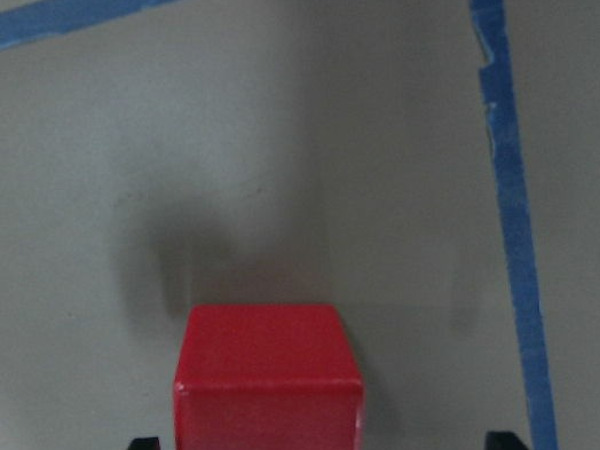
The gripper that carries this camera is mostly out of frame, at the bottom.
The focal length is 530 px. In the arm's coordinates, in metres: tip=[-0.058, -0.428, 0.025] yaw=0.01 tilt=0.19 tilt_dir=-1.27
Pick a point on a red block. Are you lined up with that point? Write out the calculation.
Red block: pixel (268, 391)
Going straight down, the gripper lands at: (319, 446)
Offset right in the picture ≈ -0.015 m
Offset up in the picture ≈ 0.031 m
Picture right, in the arm's axes = (cos(yaw), sin(yaw)) = (cos(0.01), sin(0.01)) = (1.000, 0.010)
Picture up, in the arm's axes = (-sin(yaw), cos(yaw)) = (-0.010, 1.000)
Move = offset right × picture right + offset up × picture up = -0.015 × (1.000, 0.010) + 0.031 × (-0.010, 1.000) = (-0.015, 0.031) m
Goal = tip + move = (-0.058, -0.428) + (-0.015, 0.031) = (-0.073, -0.397) m
Length of the move = √((-0.015)² + 0.031²) = 0.034 m
Lined up (within 0.02 m)? 0.034 ≥ 0.02, so no
